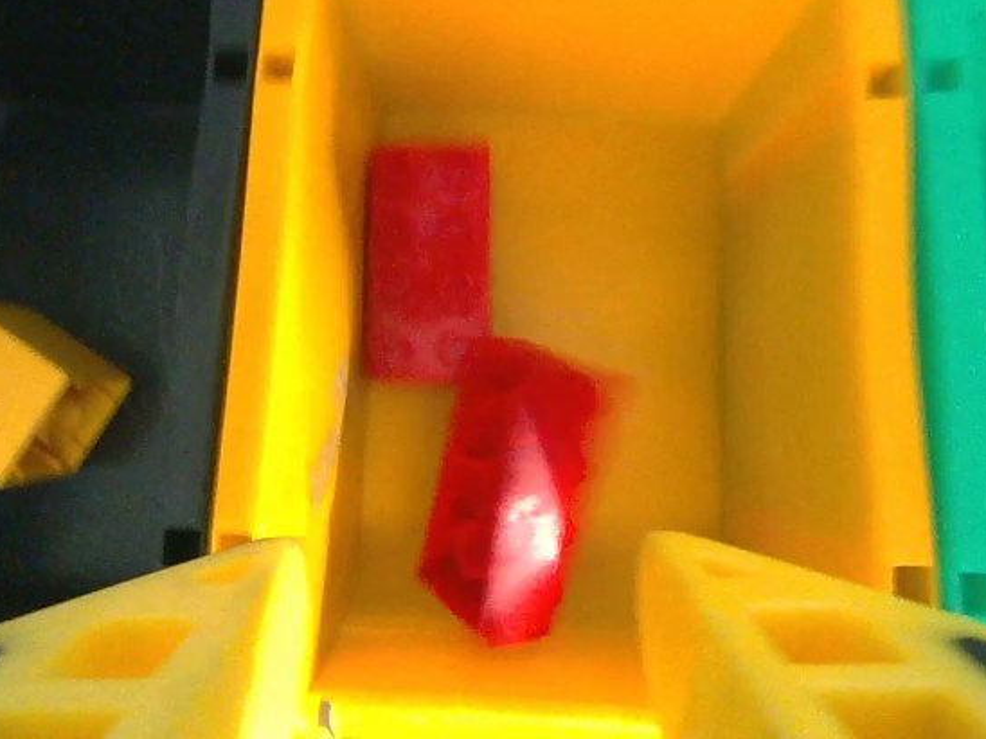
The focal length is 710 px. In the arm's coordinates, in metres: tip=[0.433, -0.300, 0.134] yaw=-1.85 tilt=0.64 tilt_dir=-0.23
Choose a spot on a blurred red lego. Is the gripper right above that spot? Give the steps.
Blurred red lego: pixel (508, 488)
Going straight down, the gripper lands at: (477, 525)
Offset right in the picture ~ 0.007 m
Offset up in the picture ~ 0.007 m
Picture right, in the arm's axes = (cos(yaw), sin(yaw)) = (cos(-1.85), sin(-1.85)) = (-0.276, -0.961)
Picture up, in the arm's axes = (-sin(yaw), cos(yaw)) = (0.961, -0.276)
Move = offset right * picture right + offset up * picture up = 0.007 * (-0.276, -0.961) + 0.007 * (0.961, -0.276) = (0.005, -0.009) m
New position = tip + move = (0.433, -0.300) + (0.005, -0.009) = (0.438, -0.309) m
Length of the move = sqrt(0.005**2 + (-0.009)**2) = 0.010 m
Lined up (within 0.02 m)? 0.010 < 0.02, so yes
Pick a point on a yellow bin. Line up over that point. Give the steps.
Yellow bin: pixel (292, 326)
Going straight down, the gripper lands at: (477, 525)
Offset right in the picture ~ -0.034 m
Offset up in the picture ~ 0.039 m
Picture right, in the arm's axes = (cos(yaw), sin(yaw)) = (cos(-1.85), sin(-1.85)) = (-0.276, -0.961)
Picture up, in the arm's axes = (-sin(yaw), cos(yaw)) = (0.961, -0.276)
Move = offset right * picture right + offset up * picture up = -0.034 * (-0.276, -0.961) + 0.039 * (0.961, -0.276) = (0.047, 0.022) m
New position = tip + move = (0.433, -0.300) + (0.047, 0.022) = (0.480, -0.278) m
Length of the move = sqrt(0.047**2 + 0.022**2) = 0.052 m
Already lined up (within 0.02 m)? 0.052 >= 0.02, so no
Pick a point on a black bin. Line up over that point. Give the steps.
Black bin: pixel (72, 200)
Going straight down, the gripper lands at: (477, 525)
Offset right in the picture ~ -0.123 m
Offset up in the picture ~ 0.089 m
Picture right, in the arm's axes = (cos(yaw), sin(yaw)) = (cos(-1.85), sin(-1.85)) = (-0.276, -0.961)
Picture up, in the arm's axes = (-sin(yaw), cos(yaw)) = (0.961, -0.276)
Move = offset right * picture right + offset up * picture up = -0.123 * (-0.276, -0.961) + 0.089 * (0.961, -0.276) = (0.119, 0.094) m
New position = tip + move = (0.433, -0.300) + (0.119, 0.094) = (0.552, -0.206) m
Length of the move = sqrt(0.119**2 + 0.094**2) = 0.152 m
Already lined up (within 0.02 m)? 0.152 >= 0.02, so no
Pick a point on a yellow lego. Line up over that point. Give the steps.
Yellow lego: pixel (4, 389)
Going straight down, the gripper lands at: (477, 525)
Offset right in the picture ~ -0.118 m
Offset up in the picture ~ 0.030 m
Picture right, in the arm's axes = (cos(yaw), sin(yaw)) = (cos(-1.85), sin(-1.85)) = (-0.276, -0.961)
Picture up, in the arm's axes = (-sin(yaw), cos(yaw)) = (0.961, -0.276)
Move = offset right * picture right + offset up * picture up = -0.118 * (-0.276, -0.961) + 0.030 * (0.961, -0.276) = (0.061, 0.105) m
New position = tip + move = (0.433, -0.300) + (0.061, 0.105) = (0.494, -0.195) m
Length of the move = sqrt(0.061**2 + 0.105**2) = 0.121 m
Already lined up (within 0.02 m)? 0.121 >= 0.02, so no
